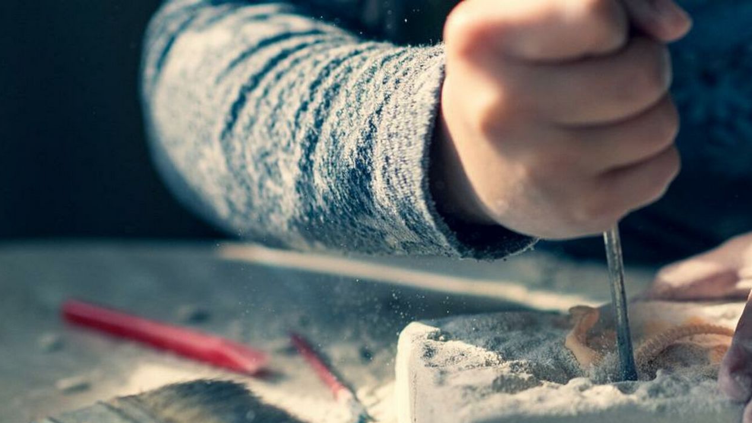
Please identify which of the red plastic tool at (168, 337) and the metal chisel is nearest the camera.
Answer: metal chisel
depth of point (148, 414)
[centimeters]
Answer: 40.2
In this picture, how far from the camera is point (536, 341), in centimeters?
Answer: 46.0
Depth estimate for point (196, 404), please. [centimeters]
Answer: 40.4
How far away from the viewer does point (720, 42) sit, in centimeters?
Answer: 57.7
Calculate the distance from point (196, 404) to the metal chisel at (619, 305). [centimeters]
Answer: 10.9
